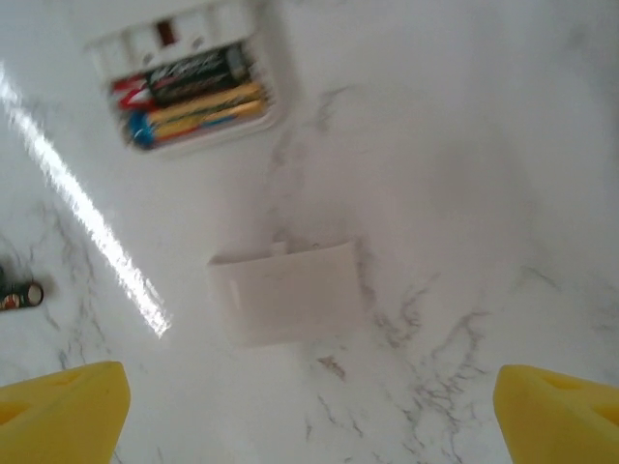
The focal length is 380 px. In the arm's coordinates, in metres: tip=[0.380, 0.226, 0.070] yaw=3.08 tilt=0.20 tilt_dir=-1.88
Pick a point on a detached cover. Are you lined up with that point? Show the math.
Detached cover: pixel (285, 290)
Going straight down, the gripper lands at: (304, 294)
Gap right in the image: about -0.007 m
Gap up in the image: about 0.002 m
Image right, in the arm's axes = (cos(yaw), sin(yaw)) = (cos(3.08), sin(3.08)) = (-0.998, 0.062)
Image up, in the arm's axes = (-sin(yaw), cos(yaw)) = (-0.062, -0.998)
Move = gap right * image right + gap up * image up = -0.007 * (-0.998, 0.062) + 0.002 * (-0.062, -0.998) = (0.007, -0.002) m
Goal = tip + move = (0.380, 0.226) + (0.007, -0.002) = (0.387, 0.224) m
Distance to move = sqrt(0.007^2 + (-0.002)^2) = 0.007 m
Lined up (within 0.02 m)? 0.007 < 0.02, so yes
